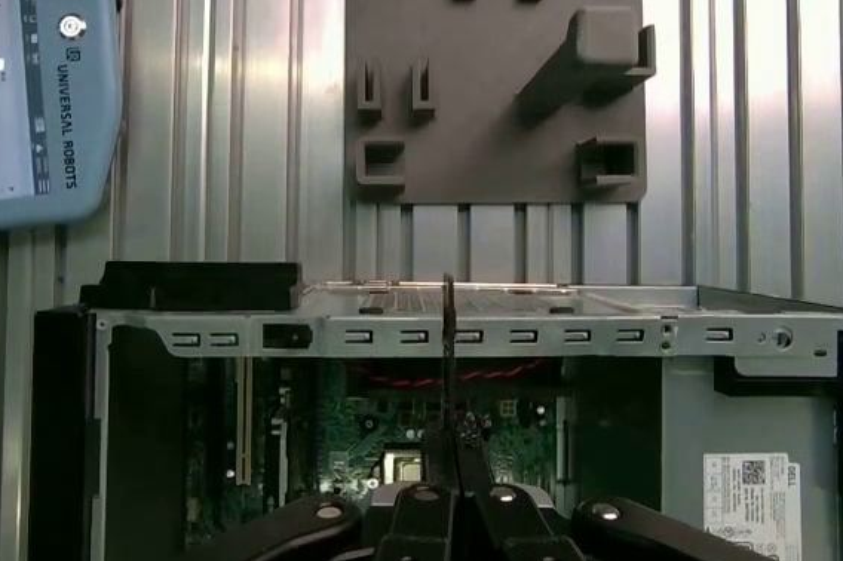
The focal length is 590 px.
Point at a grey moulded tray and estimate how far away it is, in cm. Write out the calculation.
Location: (500, 49)
Endpoints: (346, 43), (653, 43)
Span in pixels = 653 - 346 = 307 px
Physical span ≈ 20.4 cm
Depth = focal length · physical span / span in pixels = 590 · 20.4 / 307 = 39.2 cm
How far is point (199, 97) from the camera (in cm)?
40.7
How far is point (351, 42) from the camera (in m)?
0.407
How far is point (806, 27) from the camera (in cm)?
42.1
